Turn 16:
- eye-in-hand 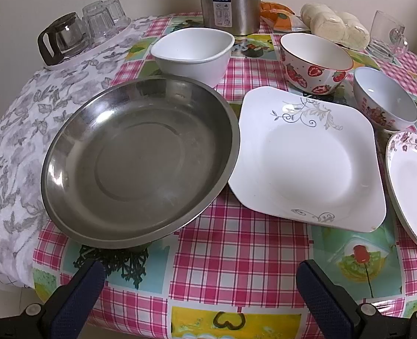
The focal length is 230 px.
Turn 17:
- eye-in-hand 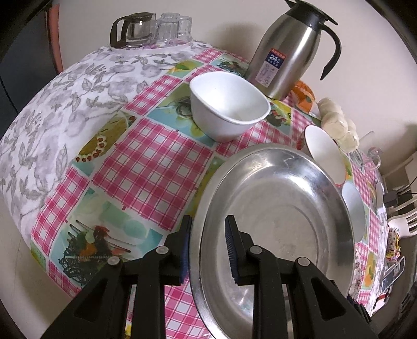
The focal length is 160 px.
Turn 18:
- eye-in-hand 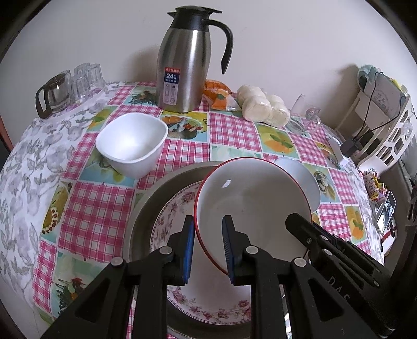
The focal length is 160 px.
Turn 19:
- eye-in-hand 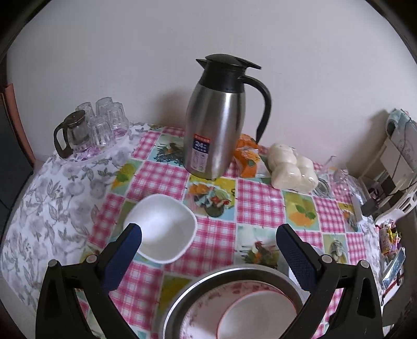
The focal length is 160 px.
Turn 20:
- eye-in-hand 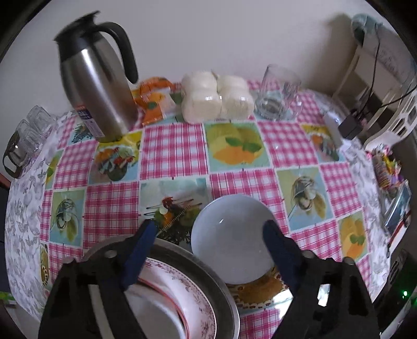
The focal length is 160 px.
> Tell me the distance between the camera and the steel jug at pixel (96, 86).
7.4 in.
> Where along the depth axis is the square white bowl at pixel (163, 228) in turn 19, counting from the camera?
11.4 in.
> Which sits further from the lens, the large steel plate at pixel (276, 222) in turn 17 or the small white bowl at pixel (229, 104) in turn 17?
The small white bowl is the more distant one.
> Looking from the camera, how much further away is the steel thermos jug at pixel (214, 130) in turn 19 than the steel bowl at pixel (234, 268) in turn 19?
About 3.5 in.
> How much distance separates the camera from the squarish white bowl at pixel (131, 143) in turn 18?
It's about 10.8 in away.
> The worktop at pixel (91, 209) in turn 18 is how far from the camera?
The depth is 7.9 in.
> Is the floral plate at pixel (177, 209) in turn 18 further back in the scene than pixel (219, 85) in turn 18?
No.
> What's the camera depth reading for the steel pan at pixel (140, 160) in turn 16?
Its depth is about 10.0 in.
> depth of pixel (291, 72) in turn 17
Roughly 10.1 in from the viewpoint.
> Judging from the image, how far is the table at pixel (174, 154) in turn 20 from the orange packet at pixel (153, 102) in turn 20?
The distance is about 4.9 in.
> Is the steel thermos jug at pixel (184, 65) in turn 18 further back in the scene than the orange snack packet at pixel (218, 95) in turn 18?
No.
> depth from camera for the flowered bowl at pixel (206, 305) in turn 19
Estimated at 7.1 in.
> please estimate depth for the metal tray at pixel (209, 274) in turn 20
It's 6.1 in away.
